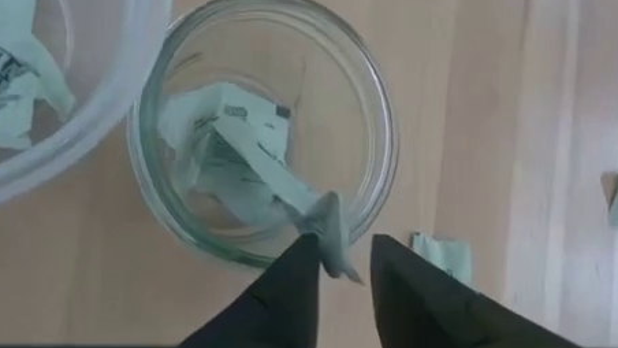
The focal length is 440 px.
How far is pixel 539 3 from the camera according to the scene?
23.7 centimetres

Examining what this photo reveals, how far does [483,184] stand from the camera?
20.9 centimetres

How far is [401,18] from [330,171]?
0.243 ft

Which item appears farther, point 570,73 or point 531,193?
point 570,73

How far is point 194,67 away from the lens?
145 mm

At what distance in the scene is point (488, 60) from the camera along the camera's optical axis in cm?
21.5

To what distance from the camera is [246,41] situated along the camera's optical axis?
15.5 cm

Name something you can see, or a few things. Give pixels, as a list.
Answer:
- small glass jar [383,147]

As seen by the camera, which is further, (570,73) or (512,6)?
(570,73)

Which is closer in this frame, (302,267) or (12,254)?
(302,267)

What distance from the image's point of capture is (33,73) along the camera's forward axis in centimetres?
11.4

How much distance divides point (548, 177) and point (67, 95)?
22.4cm

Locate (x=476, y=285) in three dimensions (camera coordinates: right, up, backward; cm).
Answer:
(7.6, -5.1, -20.3)

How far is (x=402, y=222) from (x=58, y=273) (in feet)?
0.414

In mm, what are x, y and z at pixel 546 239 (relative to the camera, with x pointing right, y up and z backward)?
(121, -33, -231)

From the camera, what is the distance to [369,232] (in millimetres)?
175

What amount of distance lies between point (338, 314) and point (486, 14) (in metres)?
0.156

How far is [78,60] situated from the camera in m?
0.125
